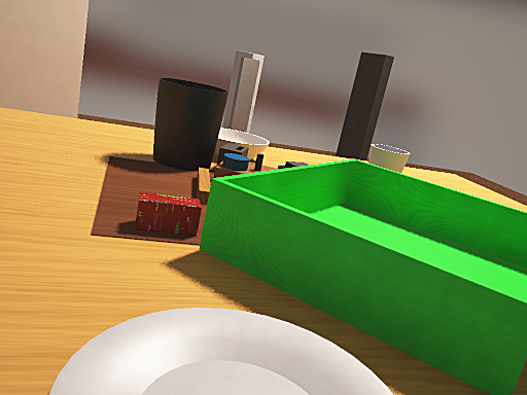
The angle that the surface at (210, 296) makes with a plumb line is 90°.
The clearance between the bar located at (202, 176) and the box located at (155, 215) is 4 inches.
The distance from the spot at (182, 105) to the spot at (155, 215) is 12 inches.
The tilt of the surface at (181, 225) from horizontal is 90°.
